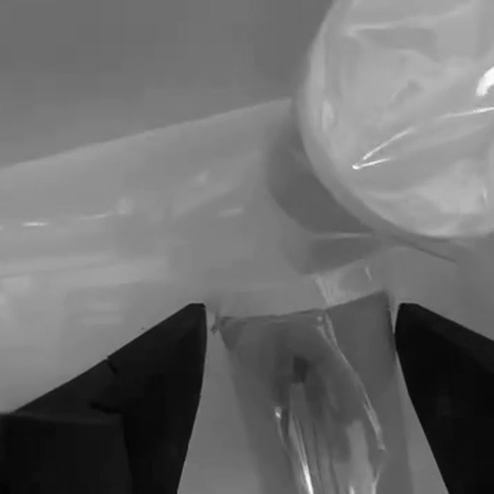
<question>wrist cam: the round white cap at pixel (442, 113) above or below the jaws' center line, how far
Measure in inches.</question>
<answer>2 up</answer>
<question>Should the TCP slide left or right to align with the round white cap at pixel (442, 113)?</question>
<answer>right</answer>
